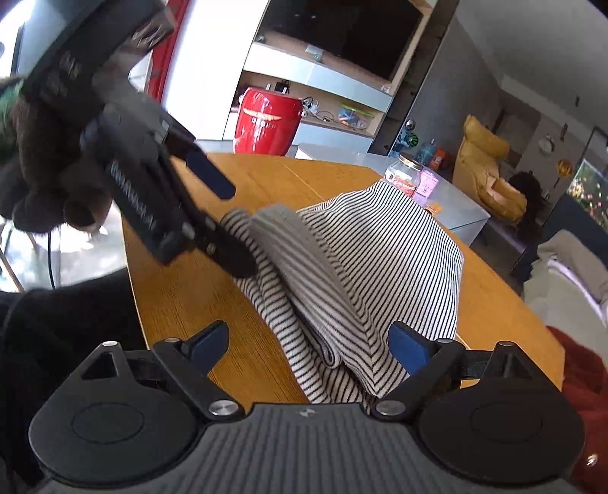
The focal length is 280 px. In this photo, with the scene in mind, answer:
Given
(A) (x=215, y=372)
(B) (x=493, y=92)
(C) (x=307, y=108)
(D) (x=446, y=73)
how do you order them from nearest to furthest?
(A) (x=215, y=372)
(C) (x=307, y=108)
(D) (x=446, y=73)
(B) (x=493, y=92)

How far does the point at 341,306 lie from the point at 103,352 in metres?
0.127

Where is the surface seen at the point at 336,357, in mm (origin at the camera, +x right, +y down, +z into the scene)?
(17, 58, 160)

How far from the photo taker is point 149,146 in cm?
11.4

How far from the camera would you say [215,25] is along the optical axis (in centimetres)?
128.1

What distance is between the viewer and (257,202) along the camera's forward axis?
33.3cm

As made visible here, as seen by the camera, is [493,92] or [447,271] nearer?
[447,271]

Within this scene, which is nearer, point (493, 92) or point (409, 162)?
point (409, 162)

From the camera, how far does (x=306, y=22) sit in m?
1.632

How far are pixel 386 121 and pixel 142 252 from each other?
3219 mm

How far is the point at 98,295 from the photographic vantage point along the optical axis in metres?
0.217

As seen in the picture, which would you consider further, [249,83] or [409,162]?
[249,83]

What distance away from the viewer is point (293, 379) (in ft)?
0.567

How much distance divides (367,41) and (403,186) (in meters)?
2.127

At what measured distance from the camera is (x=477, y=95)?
11.880ft

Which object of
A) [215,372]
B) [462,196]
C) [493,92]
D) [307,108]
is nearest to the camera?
[215,372]

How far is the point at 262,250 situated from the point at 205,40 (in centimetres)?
191.9

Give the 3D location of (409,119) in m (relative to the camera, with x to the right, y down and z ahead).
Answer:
(1.278, -1.736, 3.075)

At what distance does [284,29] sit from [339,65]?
0.695 metres

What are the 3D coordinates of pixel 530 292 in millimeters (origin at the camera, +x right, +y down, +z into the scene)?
(1099, 164, 1072)

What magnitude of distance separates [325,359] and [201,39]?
6.527ft

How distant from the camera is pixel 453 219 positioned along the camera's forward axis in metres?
1.015

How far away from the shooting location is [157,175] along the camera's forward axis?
11.0 centimetres
